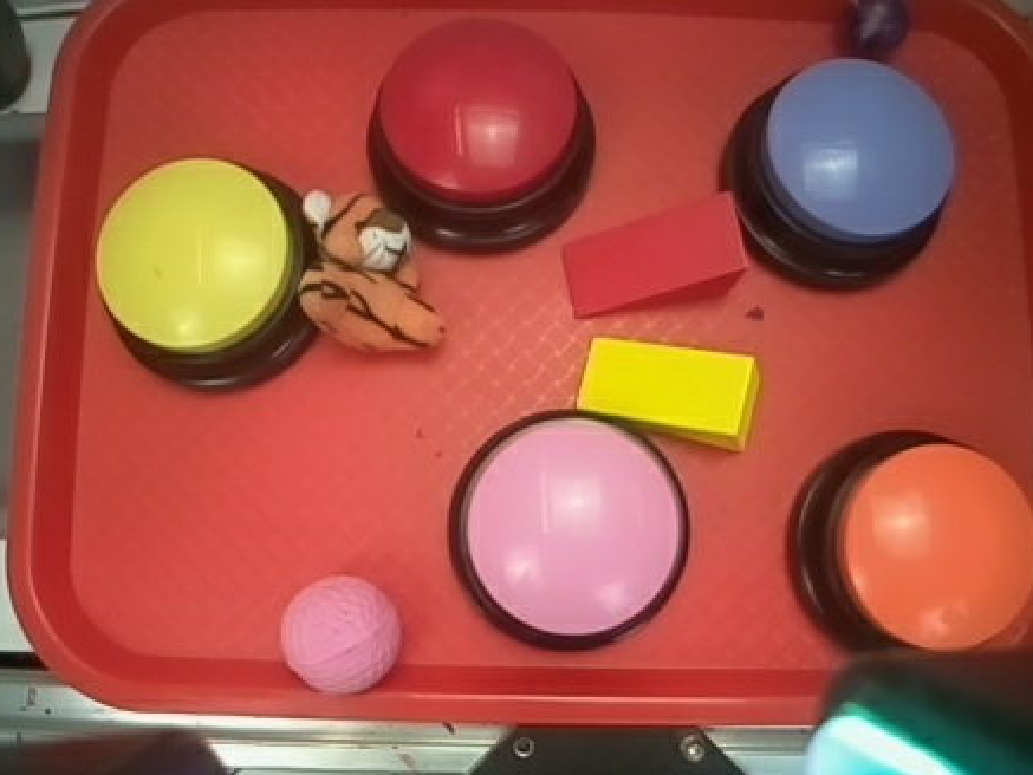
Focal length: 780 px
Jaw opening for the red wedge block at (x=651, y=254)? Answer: roughly 3.3 cm
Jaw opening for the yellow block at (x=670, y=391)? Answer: roughly 3.2 cm
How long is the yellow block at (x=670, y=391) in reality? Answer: 6.3 cm.
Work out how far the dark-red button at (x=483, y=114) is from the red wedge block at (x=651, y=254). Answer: 7.8 cm or so.
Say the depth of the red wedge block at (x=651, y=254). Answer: I'd estimate 28.9 cm.
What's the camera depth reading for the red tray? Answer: Depth: 29.6 cm.
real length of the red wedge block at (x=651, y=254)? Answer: I make the red wedge block at (x=651, y=254) about 6.7 cm.
